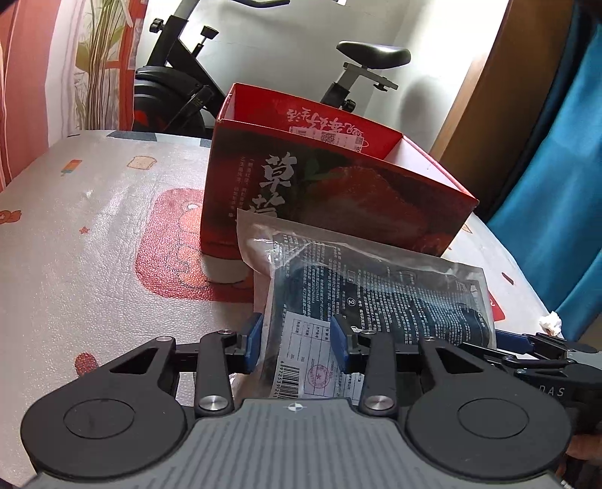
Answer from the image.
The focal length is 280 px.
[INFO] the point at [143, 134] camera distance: 450 millimeters
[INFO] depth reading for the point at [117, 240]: 242 millimeters
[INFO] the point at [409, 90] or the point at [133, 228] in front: the point at [133, 228]
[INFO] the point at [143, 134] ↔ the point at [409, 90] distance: 885 millimeters
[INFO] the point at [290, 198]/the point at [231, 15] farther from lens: the point at [231, 15]
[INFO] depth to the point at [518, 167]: 682 millimeters
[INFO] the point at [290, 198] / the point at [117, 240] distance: 179 millimeters
